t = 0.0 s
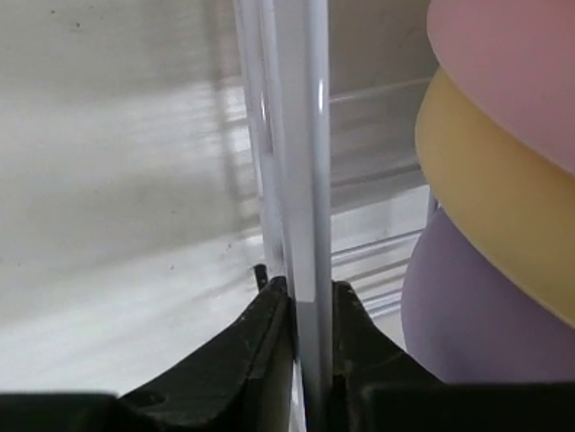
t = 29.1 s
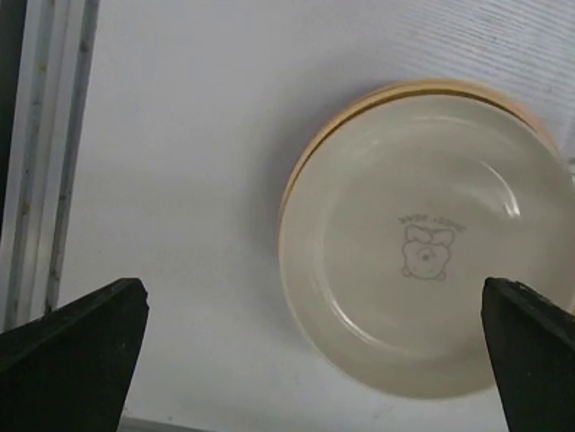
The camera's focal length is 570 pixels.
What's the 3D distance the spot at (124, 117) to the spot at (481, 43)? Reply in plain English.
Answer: Taking depth into account, the spot at (124, 117) and the spot at (481, 43) are 254 mm apart.
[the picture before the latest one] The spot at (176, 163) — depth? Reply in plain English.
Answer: In camera coordinates, the spot at (176, 163) has a depth of 187 mm.
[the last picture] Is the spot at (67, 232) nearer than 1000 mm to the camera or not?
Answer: Yes
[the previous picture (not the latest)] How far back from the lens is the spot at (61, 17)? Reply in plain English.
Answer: The z-distance from the camera to the spot at (61, 17) is 150 mm.
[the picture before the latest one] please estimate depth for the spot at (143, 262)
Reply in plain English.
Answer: The camera is separated from the spot at (143, 262) by 206 mm.
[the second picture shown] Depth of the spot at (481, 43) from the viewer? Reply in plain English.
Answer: The spot at (481, 43) has a depth from the camera of 385 mm.
